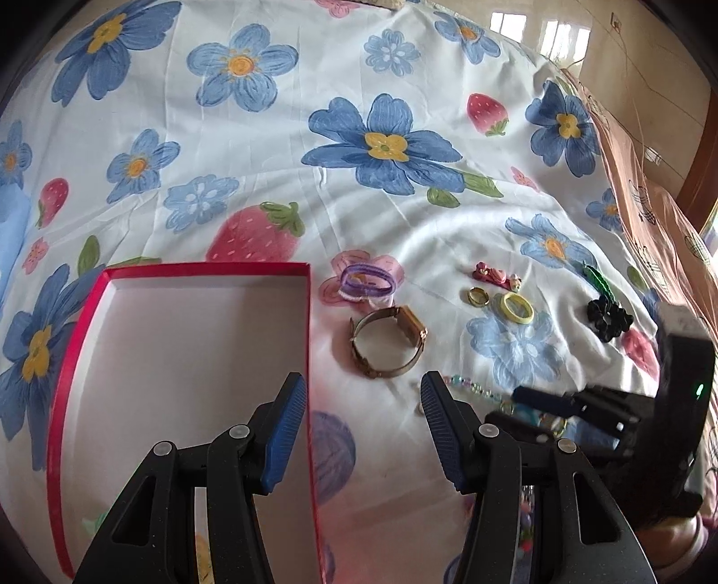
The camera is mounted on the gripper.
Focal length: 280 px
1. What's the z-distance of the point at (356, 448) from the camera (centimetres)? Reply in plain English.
Roughly 16.1 centimeters.
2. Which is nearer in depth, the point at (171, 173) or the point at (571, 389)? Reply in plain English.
The point at (571, 389).
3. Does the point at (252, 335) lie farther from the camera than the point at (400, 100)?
No
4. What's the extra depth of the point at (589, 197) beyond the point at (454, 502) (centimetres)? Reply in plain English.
Something like 33.4 centimeters.
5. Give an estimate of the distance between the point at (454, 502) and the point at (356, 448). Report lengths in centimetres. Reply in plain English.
7.7 centimeters or so.
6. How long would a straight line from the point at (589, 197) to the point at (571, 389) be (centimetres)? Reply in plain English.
Somewhere around 57.7 centimeters.
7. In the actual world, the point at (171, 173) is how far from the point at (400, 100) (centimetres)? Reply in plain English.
Close to 42.5 centimeters.
